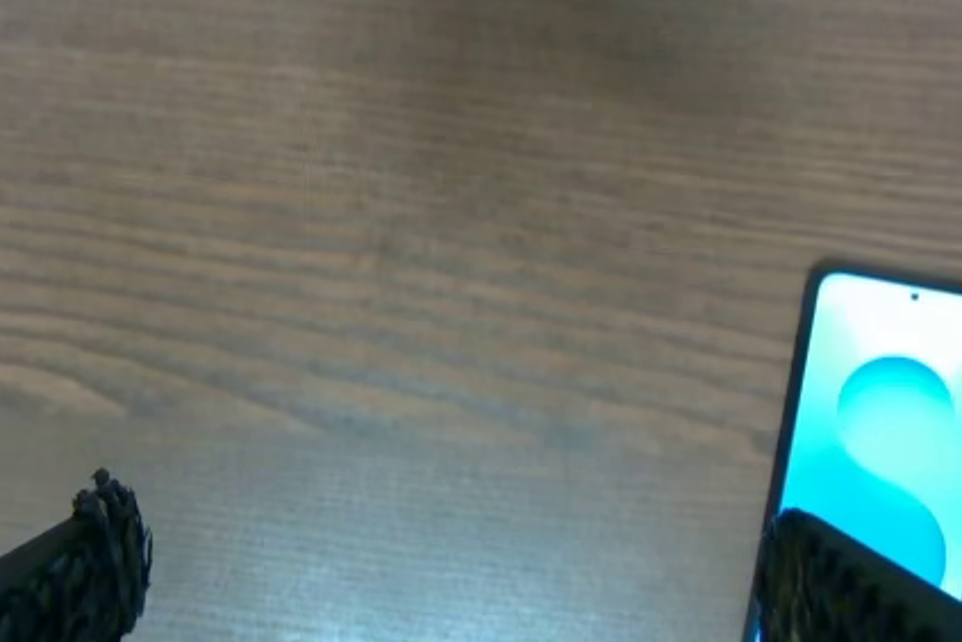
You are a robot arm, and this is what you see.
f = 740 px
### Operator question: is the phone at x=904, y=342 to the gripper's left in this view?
no

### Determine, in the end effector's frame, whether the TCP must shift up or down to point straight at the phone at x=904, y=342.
down

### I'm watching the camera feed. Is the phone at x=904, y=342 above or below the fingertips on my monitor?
above

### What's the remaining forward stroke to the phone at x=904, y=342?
roughly 16.9 centimetres

